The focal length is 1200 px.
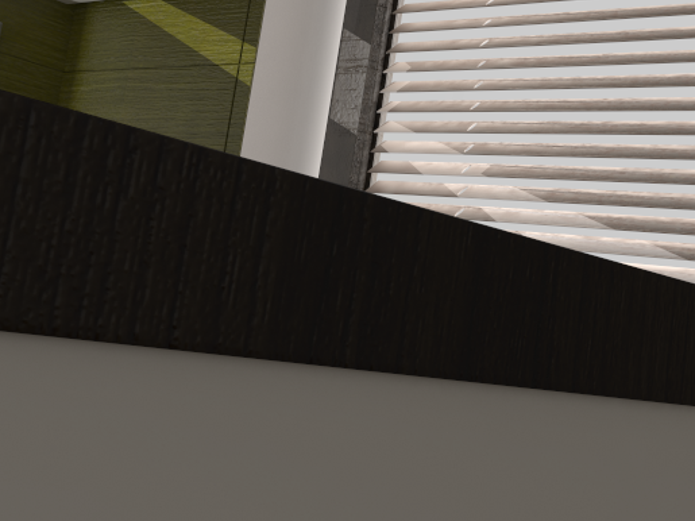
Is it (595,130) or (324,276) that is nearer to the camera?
(324,276)

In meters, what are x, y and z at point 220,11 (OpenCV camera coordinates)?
(-0.22, -0.43, 2.08)

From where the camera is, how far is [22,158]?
0.28 meters

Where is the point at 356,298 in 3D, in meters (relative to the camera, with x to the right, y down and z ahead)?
(0.00, 0.01, 0.36)

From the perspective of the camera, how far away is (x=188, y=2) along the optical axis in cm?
214

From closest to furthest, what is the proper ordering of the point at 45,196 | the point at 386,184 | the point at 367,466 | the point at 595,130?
1. the point at 45,196
2. the point at 367,466
3. the point at 595,130
4. the point at 386,184

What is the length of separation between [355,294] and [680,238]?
10834 mm

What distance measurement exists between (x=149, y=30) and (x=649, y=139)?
29.9ft

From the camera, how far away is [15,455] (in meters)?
0.29

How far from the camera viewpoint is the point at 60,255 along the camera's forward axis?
11.2 inches

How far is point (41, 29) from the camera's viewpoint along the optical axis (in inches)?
92.0

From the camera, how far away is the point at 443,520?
0.41m

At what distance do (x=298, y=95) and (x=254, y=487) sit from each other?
1.77 meters

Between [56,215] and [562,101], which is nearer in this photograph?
[56,215]

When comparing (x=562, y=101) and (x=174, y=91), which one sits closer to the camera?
(x=562, y=101)

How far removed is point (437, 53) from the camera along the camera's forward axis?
34.5ft

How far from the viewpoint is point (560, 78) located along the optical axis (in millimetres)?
1826

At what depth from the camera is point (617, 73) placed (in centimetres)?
1073

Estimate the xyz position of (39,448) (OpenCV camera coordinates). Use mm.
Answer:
(-73, 45, 291)

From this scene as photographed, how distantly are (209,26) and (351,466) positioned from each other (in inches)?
70.9

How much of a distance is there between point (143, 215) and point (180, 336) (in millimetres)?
34

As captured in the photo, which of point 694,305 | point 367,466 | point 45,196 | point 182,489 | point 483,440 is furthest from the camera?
point 694,305

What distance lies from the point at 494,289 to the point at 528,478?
0.08m
